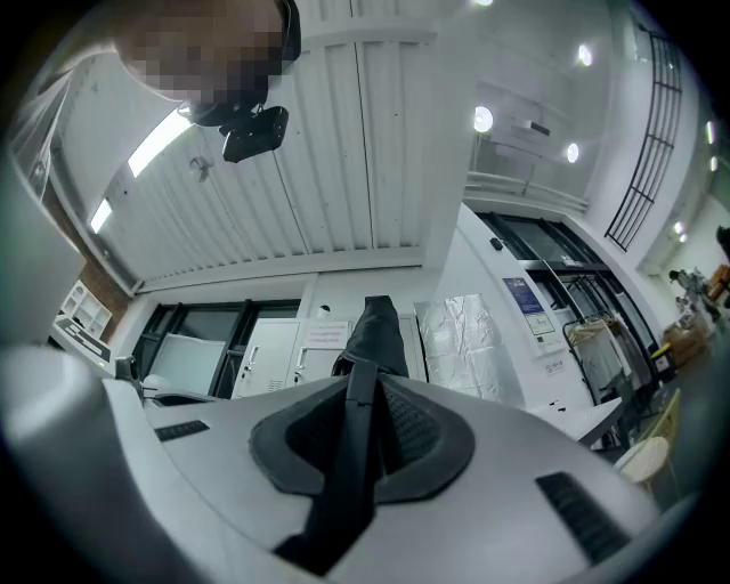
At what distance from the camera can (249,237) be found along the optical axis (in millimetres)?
1640

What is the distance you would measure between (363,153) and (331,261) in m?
1.039

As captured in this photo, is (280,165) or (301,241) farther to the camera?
(301,241)

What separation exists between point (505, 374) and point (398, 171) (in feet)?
5.036

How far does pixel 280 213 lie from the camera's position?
1468mm

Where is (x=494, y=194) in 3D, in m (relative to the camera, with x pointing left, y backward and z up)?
(-2.800, -2.988, 2.109)

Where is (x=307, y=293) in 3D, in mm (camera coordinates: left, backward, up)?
(575, -1605, -34)

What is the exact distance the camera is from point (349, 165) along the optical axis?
3.914ft

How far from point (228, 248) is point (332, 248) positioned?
4.275ft

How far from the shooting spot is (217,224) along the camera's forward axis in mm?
1469

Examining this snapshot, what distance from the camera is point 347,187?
132.9cm

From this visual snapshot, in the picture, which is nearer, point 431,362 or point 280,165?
point 431,362

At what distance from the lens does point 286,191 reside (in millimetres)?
1312

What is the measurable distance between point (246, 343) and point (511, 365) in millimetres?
2307

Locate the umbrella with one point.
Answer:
(375,332)

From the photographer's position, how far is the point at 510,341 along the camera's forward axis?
3.518 feet

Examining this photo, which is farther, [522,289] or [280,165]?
[522,289]

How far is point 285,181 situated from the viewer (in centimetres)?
125.0
